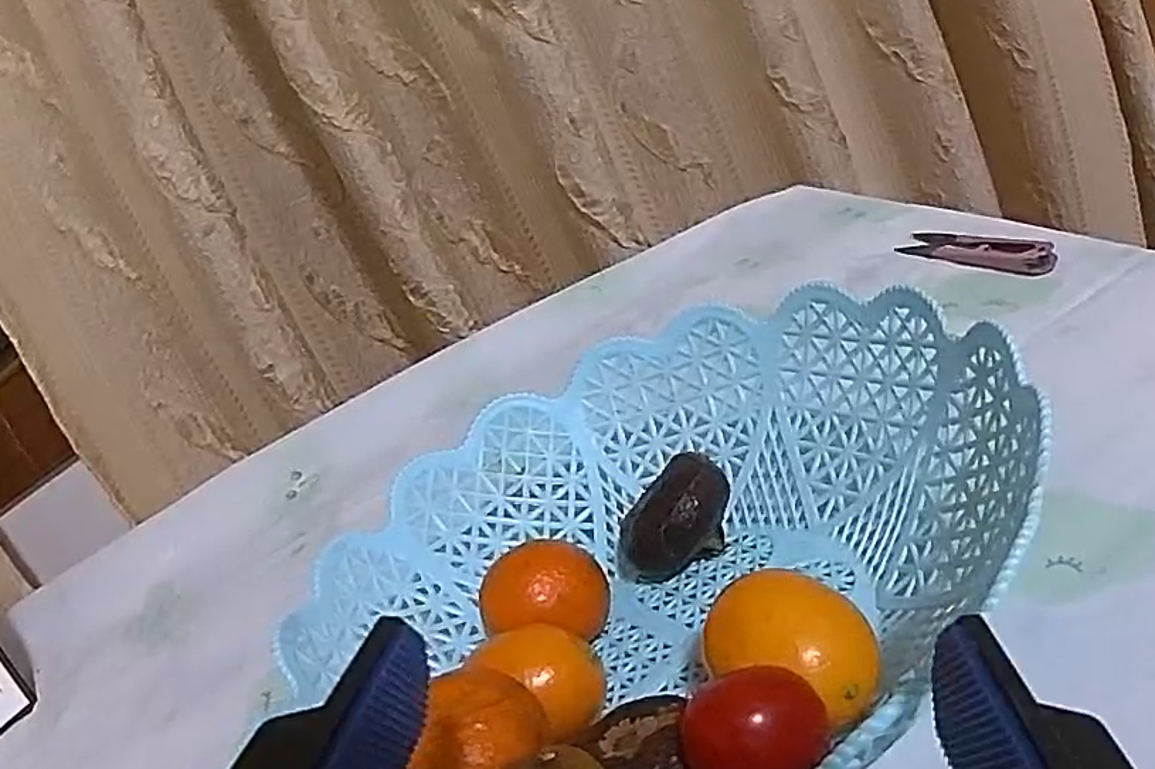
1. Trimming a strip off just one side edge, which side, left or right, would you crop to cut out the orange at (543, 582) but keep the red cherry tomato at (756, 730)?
Left.
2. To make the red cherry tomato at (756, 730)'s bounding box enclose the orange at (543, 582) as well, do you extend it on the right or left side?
Left.
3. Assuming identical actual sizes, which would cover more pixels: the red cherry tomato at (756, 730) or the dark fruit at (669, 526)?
The red cherry tomato.
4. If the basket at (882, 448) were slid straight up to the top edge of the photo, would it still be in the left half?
No.
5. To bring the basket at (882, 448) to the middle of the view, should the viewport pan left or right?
Right.
